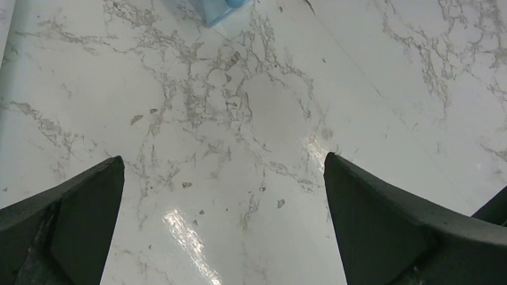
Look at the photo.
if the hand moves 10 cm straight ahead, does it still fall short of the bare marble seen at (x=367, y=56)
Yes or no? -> Yes
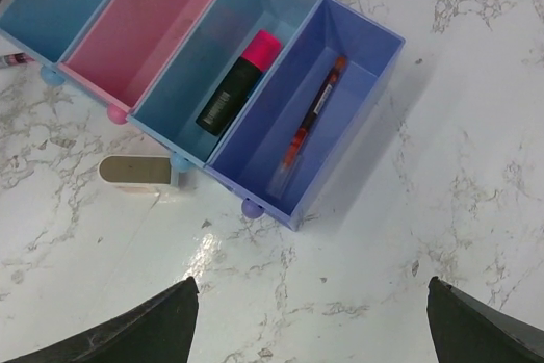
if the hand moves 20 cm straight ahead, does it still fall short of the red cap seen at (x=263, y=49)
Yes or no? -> Yes
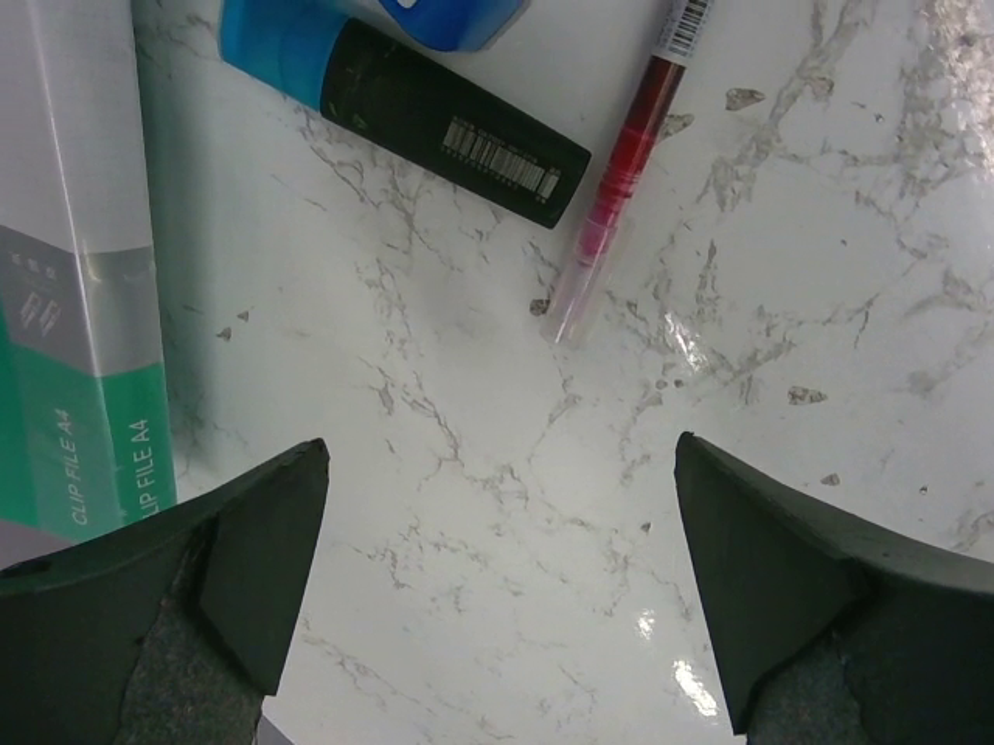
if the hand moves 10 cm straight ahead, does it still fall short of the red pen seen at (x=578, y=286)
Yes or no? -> No
